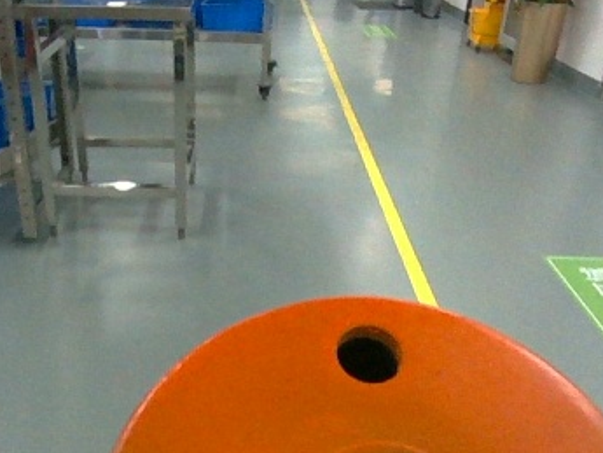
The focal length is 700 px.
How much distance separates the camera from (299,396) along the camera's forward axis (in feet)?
0.271

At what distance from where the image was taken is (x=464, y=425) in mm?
81

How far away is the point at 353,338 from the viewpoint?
0.087m

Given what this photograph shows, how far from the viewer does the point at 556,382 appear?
0.284 ft

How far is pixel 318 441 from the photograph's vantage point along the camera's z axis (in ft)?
0.262

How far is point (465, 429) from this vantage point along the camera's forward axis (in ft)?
0.266

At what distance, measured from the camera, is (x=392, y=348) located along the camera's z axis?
0.283ft

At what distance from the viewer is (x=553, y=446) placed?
0.080 meters

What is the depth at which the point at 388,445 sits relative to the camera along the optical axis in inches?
3.14
